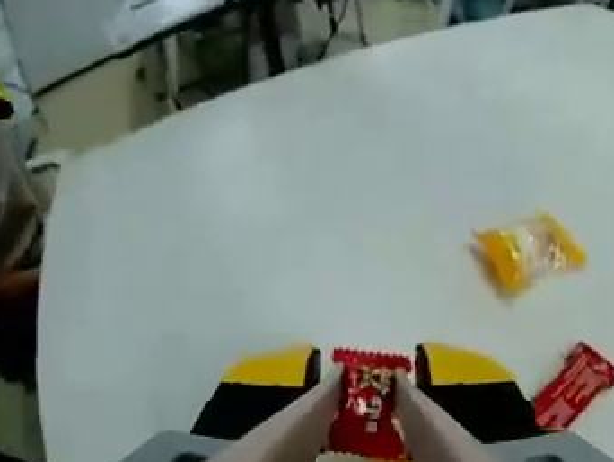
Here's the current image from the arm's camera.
The camera is separated from the broad white counter located at (327, 211) by 29.9cm.
The red wrapped candy located at (367, 405) sits 11.1cm from the camera.
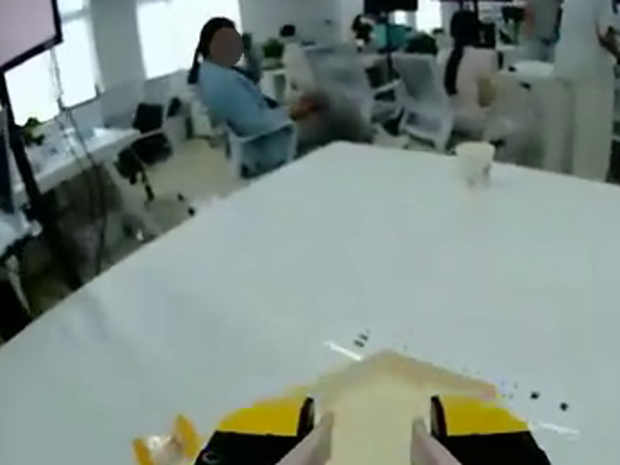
The camera is separated from the point at (405, 182) by 75.5cm.
The point at (481, 428) sits 7.8cm from the camera.
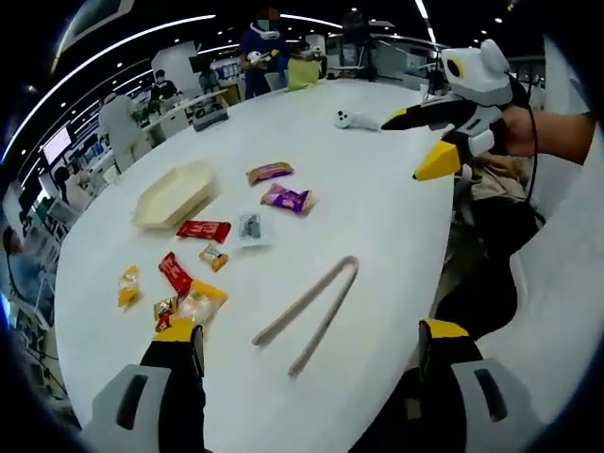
The camera is separated from the beige hexagonal container located at (175, 193) by 37.2cm.
The white controller located at (354, 120) sits 48.7cm from the camera.
